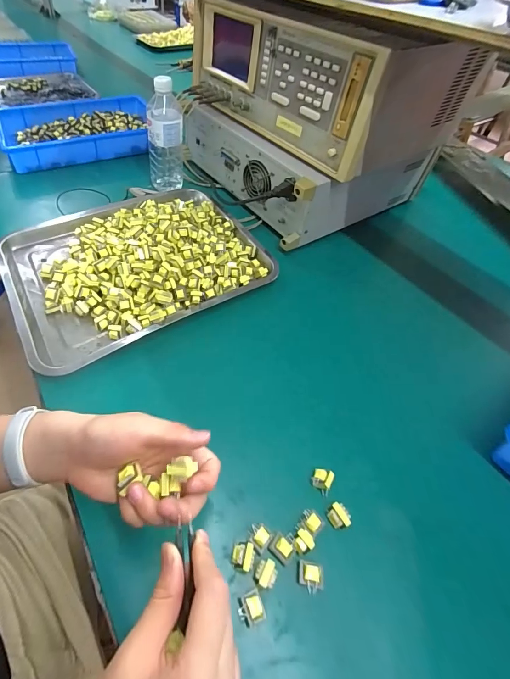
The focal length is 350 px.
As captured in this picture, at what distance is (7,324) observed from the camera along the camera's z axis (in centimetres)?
125.3

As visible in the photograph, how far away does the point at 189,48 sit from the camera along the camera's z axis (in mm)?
1283

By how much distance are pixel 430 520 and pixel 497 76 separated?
2.55 m

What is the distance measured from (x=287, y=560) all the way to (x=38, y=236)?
550mm

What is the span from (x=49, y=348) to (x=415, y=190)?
769 mm

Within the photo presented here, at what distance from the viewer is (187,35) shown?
1.37 metres

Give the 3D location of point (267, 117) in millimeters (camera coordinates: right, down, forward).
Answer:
(21, -396, 550)

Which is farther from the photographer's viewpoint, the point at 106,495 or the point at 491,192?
the point at 491,192

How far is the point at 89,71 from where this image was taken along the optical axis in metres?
1.21

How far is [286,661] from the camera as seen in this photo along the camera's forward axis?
1.105ft

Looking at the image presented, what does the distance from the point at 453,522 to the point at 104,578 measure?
1.106 feet

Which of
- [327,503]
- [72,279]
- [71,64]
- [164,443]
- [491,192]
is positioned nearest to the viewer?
[164,443]

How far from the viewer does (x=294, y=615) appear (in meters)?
0.35

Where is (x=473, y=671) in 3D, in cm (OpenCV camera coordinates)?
(16.6, 25.1, 35.8)

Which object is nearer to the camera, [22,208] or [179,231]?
[179,231]

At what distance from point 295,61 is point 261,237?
0.28 m

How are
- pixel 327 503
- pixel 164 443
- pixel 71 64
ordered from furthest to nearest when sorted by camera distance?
pixel 71 64
pixel 327 503
pixel 164 443

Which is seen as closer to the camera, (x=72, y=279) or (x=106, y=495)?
(x=106, y=495)

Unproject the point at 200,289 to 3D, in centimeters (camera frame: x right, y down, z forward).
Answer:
(-8.3, -8.2, 49.8)

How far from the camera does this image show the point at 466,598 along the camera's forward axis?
386 millimetres

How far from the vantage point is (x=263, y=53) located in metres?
0.48

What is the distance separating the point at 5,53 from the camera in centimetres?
95.5

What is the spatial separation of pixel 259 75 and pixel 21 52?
1113 millimetres
